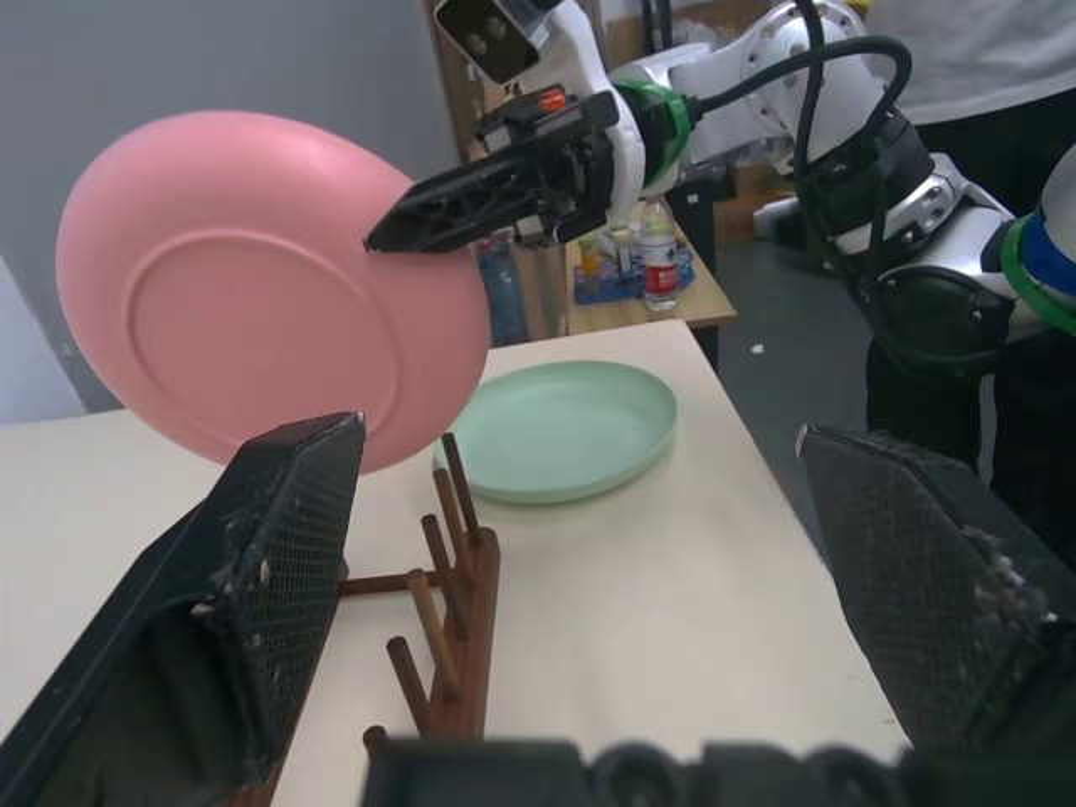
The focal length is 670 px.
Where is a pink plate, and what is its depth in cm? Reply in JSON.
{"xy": [226, 298], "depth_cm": 24.4}
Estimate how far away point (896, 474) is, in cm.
7.7
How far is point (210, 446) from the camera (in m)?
0.280
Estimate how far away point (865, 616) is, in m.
0.083
